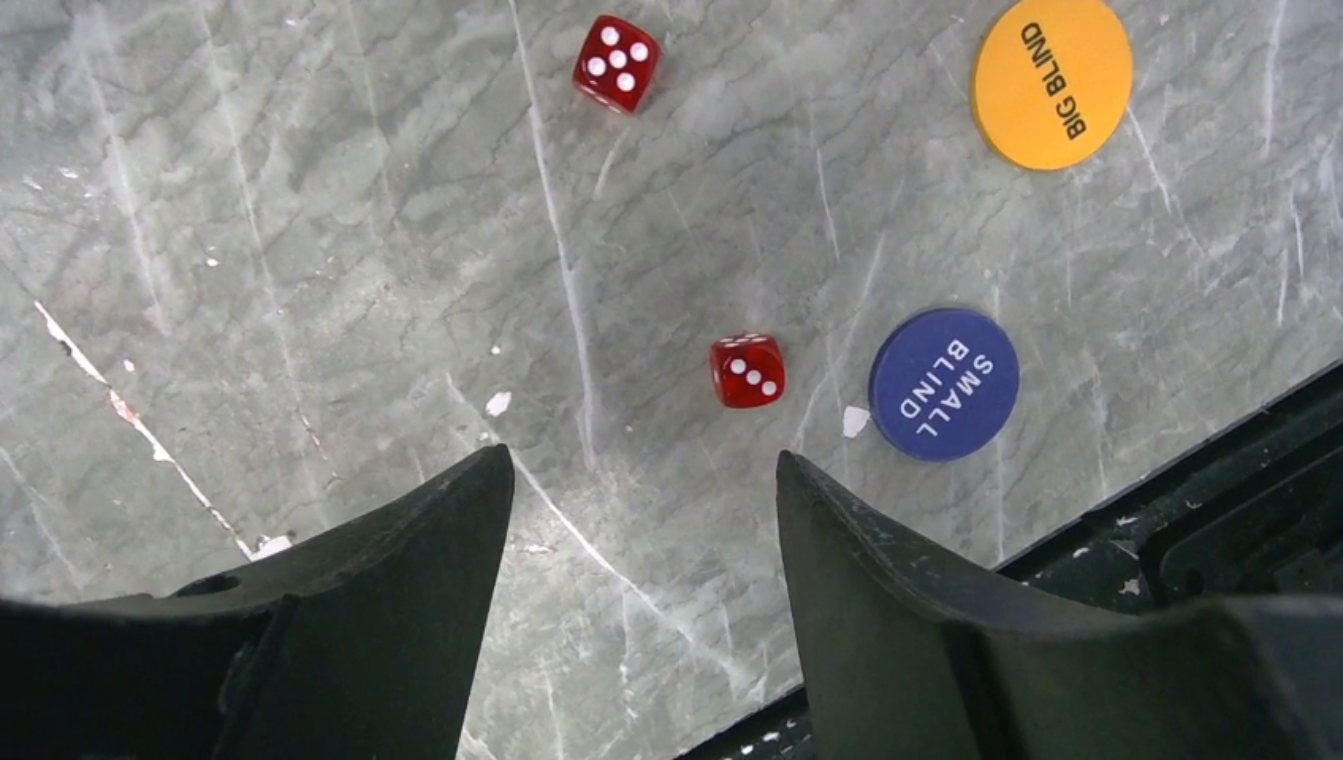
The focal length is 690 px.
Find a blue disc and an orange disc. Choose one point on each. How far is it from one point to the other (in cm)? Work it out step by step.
Blue disc: at (944, 383), depth: about 20.7 cm
Orange disc: at (1050, 86), depth: about 19.1 cm
Gap in the image plane: about 8.8 cm
Depth gap = 20.7 - 19.1 = 1.6 cm
Total distance = sqrt(gap in the image plane^2 + depth gap^2) = sqrt(8.8^2 + 1.6^2) = 8.9 cm
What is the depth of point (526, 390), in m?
0.195
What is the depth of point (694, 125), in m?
0.185
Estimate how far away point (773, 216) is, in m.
0.193
